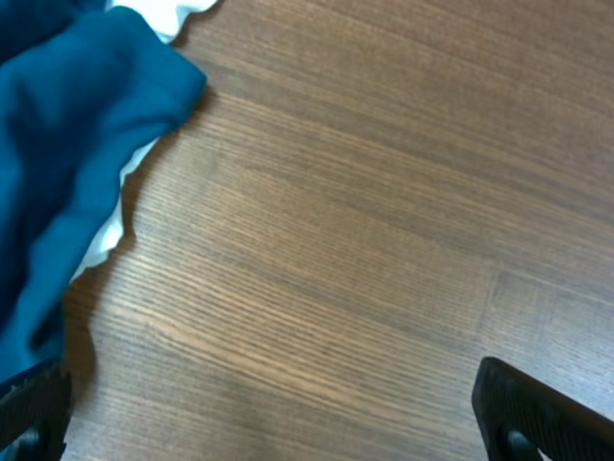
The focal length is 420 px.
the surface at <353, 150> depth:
229 millimeters
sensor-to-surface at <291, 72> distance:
228 millimeters
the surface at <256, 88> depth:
223 millimeters
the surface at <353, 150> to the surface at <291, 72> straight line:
55 millimeters
